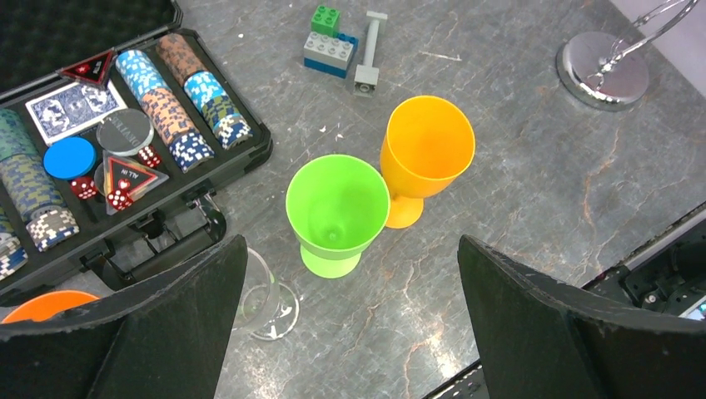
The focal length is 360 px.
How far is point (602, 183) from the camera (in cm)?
51.6
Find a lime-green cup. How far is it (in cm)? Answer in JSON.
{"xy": [336, 191], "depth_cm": 35.0}
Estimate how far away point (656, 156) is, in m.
0.54
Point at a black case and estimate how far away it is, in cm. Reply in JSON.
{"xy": [55, 33], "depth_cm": 42.5}
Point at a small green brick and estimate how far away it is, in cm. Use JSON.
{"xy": [325, 20], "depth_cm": 49.4}
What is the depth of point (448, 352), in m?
0.41
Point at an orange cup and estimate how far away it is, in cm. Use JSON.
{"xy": [427, 153], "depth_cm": 38.3}
